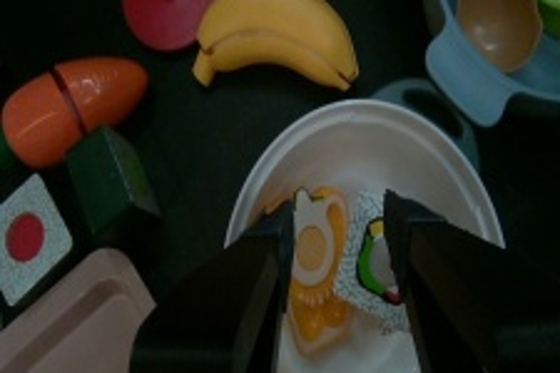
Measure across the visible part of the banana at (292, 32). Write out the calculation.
True size ~ 9.3 cm
Opposite edges: (199, 29), (348, 35)
Size in the image = sqrt((348 - 199)**2 + (35 - 29)**2) = 149 px
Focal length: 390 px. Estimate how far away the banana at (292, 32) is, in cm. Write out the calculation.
Depth = focal length * true size / size in the image = 390 * 9.3 / 149 = 24.3 cm
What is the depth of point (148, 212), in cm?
22.3
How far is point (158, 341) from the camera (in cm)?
7.5
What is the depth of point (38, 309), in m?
0.221
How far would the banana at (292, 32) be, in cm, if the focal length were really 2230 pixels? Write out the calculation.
Depth = focal length * true size / size in the image = 2230 * 9.3 / 149 = 139.2 cm
